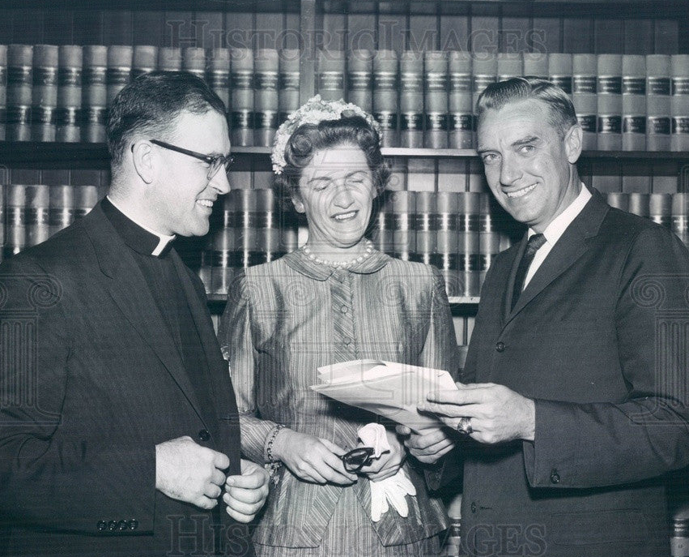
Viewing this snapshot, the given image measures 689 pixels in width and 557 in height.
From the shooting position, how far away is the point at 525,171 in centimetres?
209

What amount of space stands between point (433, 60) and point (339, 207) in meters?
0.61

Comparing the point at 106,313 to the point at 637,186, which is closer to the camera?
the point at 106,313

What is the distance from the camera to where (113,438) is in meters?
1.83

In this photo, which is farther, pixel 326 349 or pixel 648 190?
pixel 648 190

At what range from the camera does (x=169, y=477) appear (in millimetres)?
1870

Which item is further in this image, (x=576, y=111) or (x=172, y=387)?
(x=576, y=111)

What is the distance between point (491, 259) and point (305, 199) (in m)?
0.62

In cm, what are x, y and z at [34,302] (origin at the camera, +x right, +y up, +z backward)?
(-75, -6, -182)

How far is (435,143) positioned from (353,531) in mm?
1170

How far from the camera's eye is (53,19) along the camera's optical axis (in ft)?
7.68

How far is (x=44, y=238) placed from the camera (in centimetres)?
227

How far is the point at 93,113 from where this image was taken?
7.55 feet

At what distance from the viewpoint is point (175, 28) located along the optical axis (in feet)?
7.89

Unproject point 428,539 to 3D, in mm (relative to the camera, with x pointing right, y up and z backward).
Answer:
(228, -707, -2032)

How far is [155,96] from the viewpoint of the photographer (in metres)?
2.10

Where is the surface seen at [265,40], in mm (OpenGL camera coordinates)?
(-248, 742, -2383)

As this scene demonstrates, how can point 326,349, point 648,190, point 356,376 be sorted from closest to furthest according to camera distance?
point 356,376
point 326,349
point 648,190

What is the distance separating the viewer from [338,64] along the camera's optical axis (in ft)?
7.67

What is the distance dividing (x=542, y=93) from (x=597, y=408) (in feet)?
2.93

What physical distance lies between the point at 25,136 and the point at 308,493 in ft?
4.45

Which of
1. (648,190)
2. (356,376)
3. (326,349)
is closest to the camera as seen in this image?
(356,376)

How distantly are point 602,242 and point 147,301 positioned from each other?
118 centimetres
